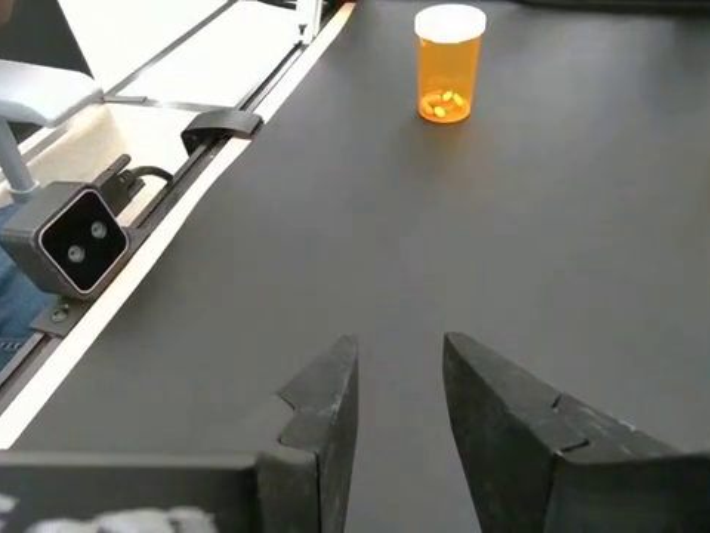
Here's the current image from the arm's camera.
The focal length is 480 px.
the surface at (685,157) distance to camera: 29.9 cm
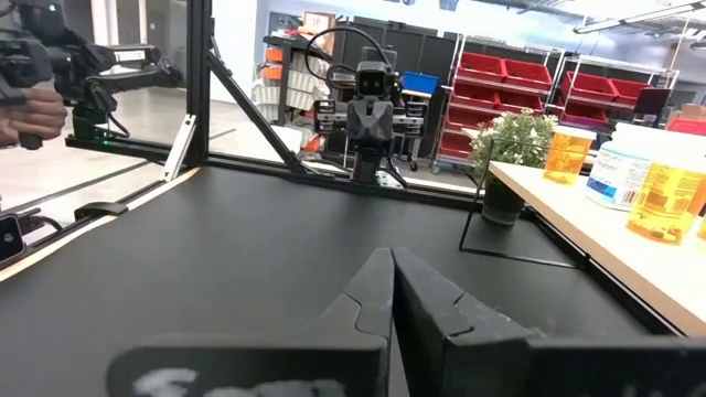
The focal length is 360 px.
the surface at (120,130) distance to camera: 78.4 cm
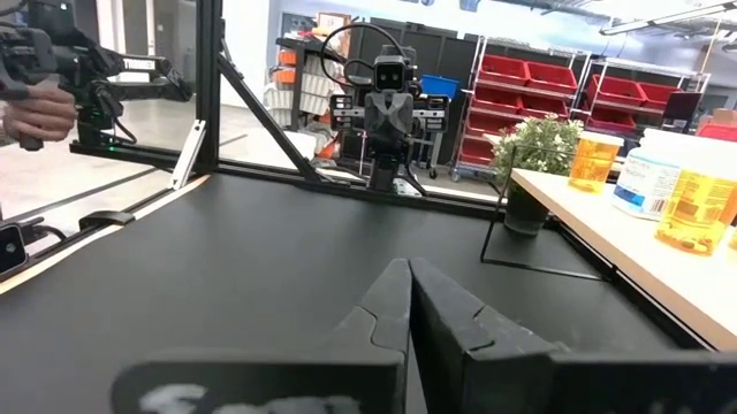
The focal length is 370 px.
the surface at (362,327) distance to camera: 6.5 cm
